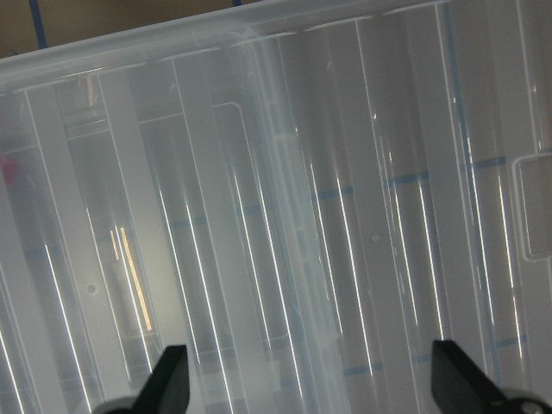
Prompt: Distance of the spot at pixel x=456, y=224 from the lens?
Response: approximately 33.0 centimeters

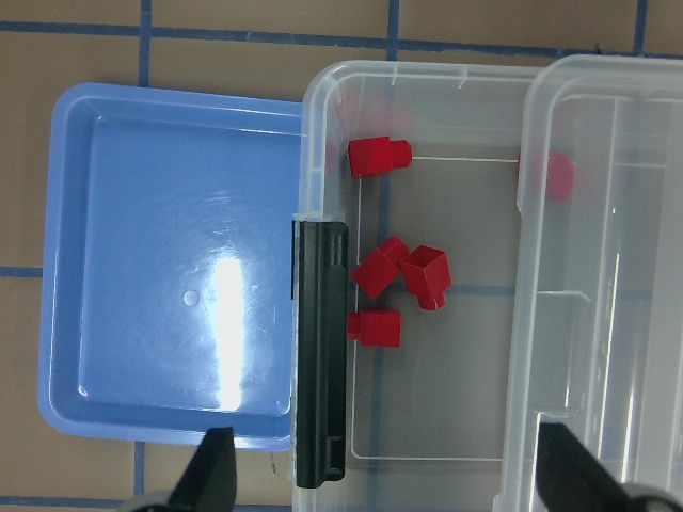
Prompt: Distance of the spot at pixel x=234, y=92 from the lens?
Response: approximately 48.3 centimeters

